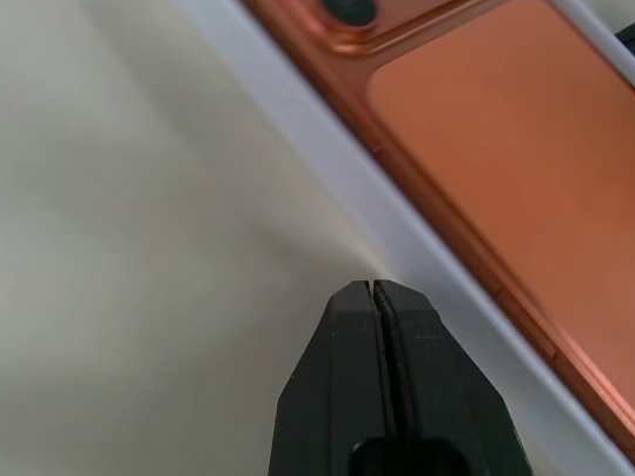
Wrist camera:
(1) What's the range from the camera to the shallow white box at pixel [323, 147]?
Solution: 10.2 cm.
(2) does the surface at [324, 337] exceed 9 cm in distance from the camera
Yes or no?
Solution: No.
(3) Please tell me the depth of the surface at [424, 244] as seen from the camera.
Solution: 9.1 cm.
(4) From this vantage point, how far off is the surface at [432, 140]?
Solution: 9.5 cm.
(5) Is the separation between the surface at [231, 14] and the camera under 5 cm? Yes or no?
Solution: No.
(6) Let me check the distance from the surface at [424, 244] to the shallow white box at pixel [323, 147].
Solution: 3.1 cm.
